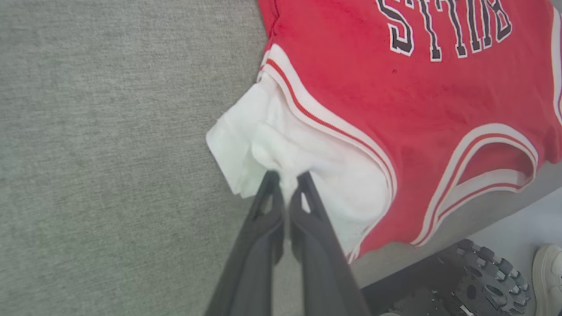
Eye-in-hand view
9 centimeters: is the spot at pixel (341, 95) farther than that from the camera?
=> yes
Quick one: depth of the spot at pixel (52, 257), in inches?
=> The spot at pixel (52, 257) sits about 5.5 inches away.
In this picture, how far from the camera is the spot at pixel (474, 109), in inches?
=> It's roughly 9.0 inches from the lens.
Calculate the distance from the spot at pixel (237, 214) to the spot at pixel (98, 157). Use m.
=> Roughly 0.076 meters in a straight line.
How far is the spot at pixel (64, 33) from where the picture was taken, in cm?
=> Its depth is about 14.3 centimeters.
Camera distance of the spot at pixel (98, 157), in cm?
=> Maybe 14.6 centimeters.
